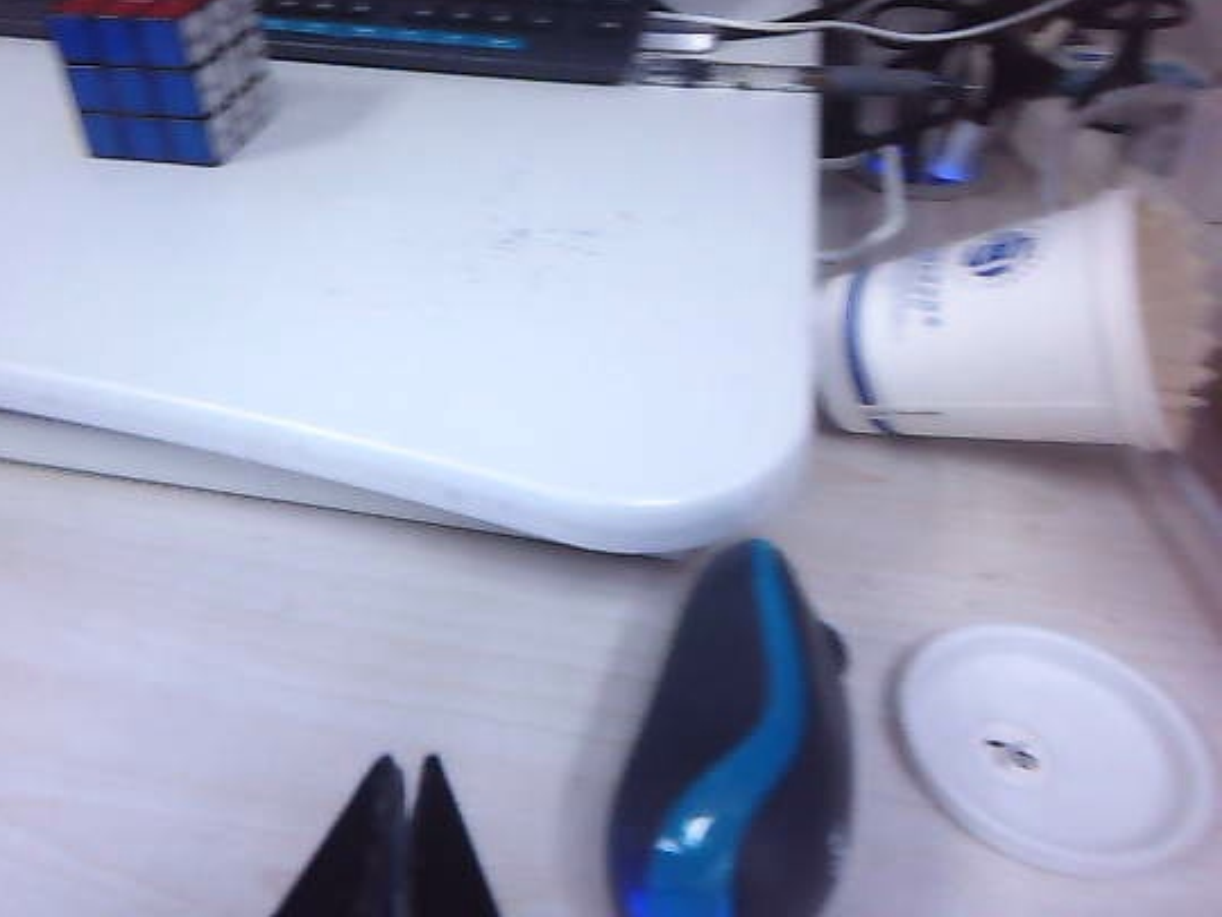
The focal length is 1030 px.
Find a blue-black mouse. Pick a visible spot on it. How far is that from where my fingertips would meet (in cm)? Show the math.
Where the fingertips would meet: pixel (414, 771), depth ≈ 9.6 cm
Blue-black mouse: pixel (732, 804), depth ≈ 18.5 cm
Ahead = object depth - fingertip depth = 18.5 - 9.6 = 8.9 cm
Right of the fingertips ≈ 4.9 cm
Down from the fingertips ≈ 4.1 cm
Straight-line distance = √(ahead² + right² + down²) = √(8.9² + 4.9² + 4.1²) = 11.0 cm
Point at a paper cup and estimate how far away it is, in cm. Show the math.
Location: (1003, 333)
Edge pixels: (999, 437), (1007, 226)
Apparent span = √((1007 - 999)² + (437 - 226)²) = 211 px
Physical span ≈ 6.2 cm
Depth = focal length · physical span / apparent span = 1030 · 6.2 / 211 = 30.3 cm
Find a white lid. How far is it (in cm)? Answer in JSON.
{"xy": [1053, 752], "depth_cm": 25.3}
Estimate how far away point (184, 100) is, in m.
0.393
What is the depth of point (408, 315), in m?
0.320
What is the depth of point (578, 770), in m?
0.253
